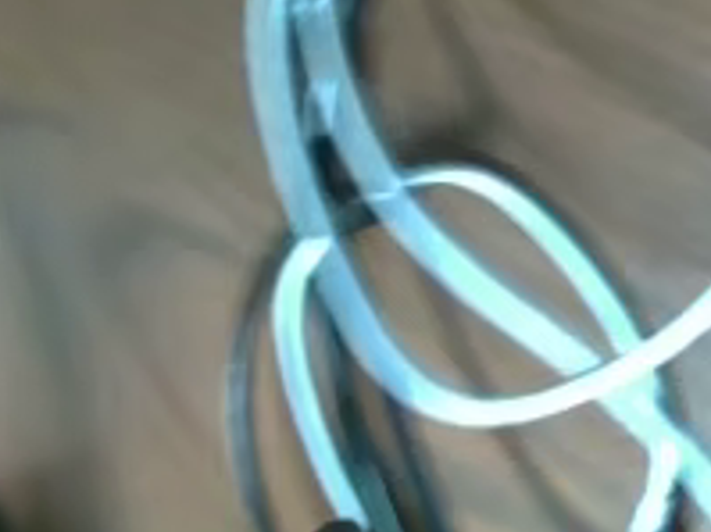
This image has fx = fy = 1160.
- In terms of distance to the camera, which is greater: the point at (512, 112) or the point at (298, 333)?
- The point at (298, 333)
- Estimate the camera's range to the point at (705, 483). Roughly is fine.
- Approximately 17 centimetres
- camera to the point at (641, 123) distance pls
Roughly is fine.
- Approximately 17 centimetres
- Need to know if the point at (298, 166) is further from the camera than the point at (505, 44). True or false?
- True
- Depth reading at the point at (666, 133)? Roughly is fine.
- Approximately 16 centimetres
